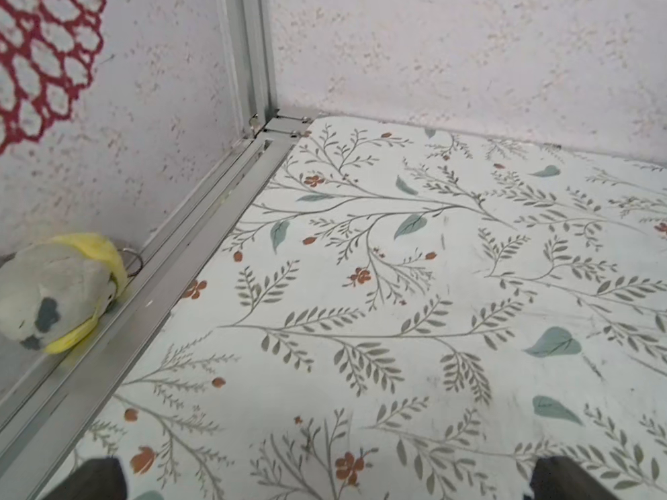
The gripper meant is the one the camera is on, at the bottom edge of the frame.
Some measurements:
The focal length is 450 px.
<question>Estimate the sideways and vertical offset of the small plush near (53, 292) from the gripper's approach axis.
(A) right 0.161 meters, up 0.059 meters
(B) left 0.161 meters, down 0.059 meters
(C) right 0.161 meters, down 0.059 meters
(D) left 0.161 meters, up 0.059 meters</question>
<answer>(B) left 0.161 meters, down 0.059 meters</answer>
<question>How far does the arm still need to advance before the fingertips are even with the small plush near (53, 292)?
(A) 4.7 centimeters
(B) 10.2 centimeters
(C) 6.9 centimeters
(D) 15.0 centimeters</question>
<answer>(D) 15.0 centimeters</answer>
